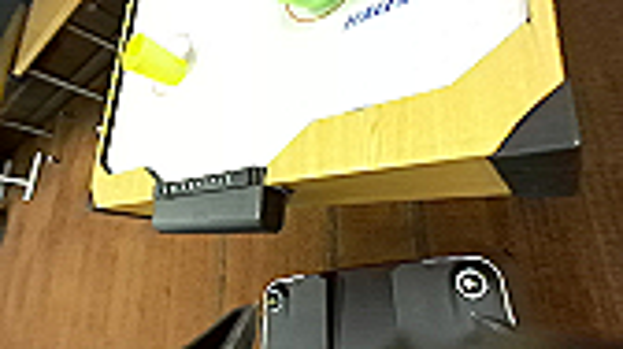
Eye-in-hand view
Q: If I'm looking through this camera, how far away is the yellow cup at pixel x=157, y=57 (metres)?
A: about 0.539 m
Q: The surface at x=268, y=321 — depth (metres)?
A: about 0.941 m
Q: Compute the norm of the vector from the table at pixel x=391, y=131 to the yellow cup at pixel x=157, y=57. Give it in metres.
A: about 0.430 m
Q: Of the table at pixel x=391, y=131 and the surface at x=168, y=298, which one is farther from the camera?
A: the surface at x=168, y=298
